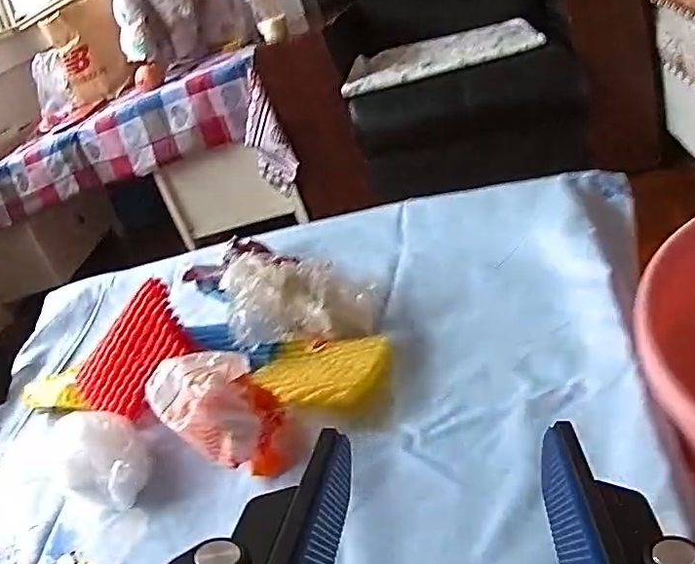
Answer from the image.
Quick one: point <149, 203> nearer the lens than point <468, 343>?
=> No
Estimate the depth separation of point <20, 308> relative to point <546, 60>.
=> By about 0.72 meters.
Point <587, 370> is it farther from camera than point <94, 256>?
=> No
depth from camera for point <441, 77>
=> 1.30 meters or so.
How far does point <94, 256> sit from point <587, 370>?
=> 2.12 meters or so.
